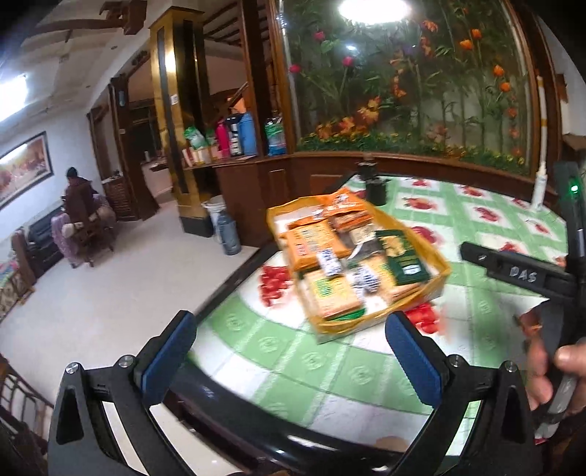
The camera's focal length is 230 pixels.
Between the spot at pixel x=362, y=428 and the spot at pixel x=300, y=171, the one more in the foreground is the spot at pixel x=362, y=428.
The spot at pixel x=362, y=87 sits 1.121 meters from the camera.
From the lens, the spot at pixel x=376, y=249 is about 0.308 meters away.
The distance from the camera to the spot at pixel x=140, y=198 is 3.022 meters.
The Euclidean distance from the spot at pixel x=300, y=171 to the spot at pixel x=376, y=249 measures 1.362 meters.
The distance between the lens and the spot at pixel x=290, y=72 is 1.244 meters.
The distance separating the spot at pixel x=362, y=428 and the spot at pixel x=290, y=72 is roughly 1.769 meters.
The distance from the camera to the spot at pixel x=223, y=290 comes out to 0.319 meters.
